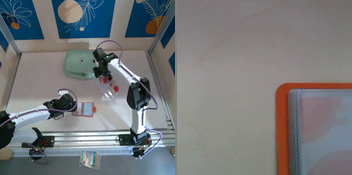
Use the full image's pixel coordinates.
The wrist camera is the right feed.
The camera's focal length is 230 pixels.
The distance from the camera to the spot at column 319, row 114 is 15.3 cm.
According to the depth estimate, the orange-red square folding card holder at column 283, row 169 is 14.3 cm from the camera.
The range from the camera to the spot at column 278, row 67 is 15.1 cm.
